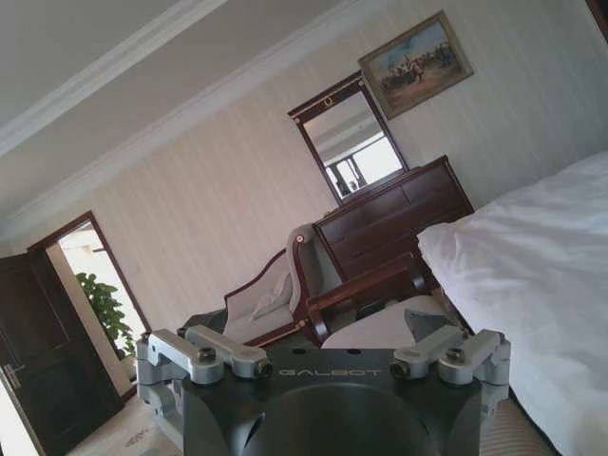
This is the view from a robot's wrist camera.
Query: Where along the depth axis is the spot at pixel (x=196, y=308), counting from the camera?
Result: Roughly 3.692 m.
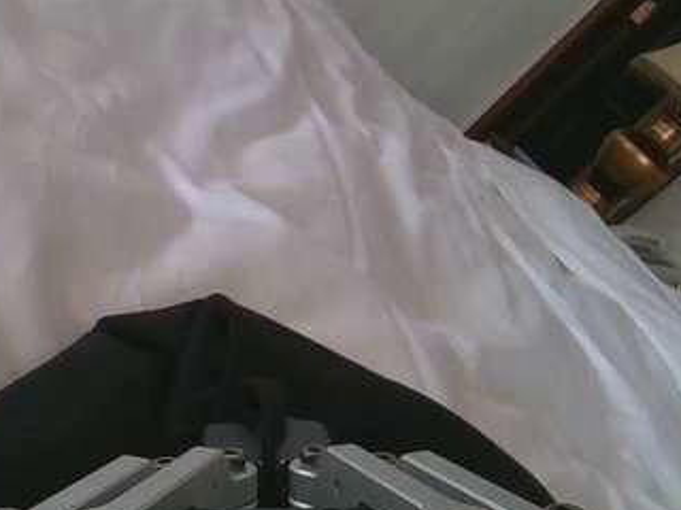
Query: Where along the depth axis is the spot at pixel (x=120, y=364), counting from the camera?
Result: Roughly 0.223 m.
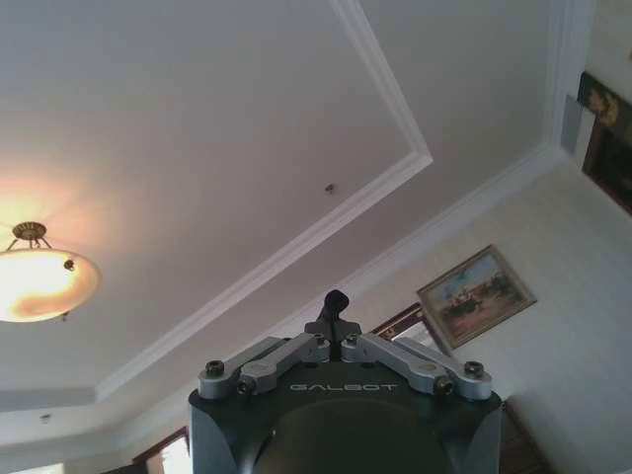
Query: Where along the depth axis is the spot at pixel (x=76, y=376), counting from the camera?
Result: Roughly 3.457 m.
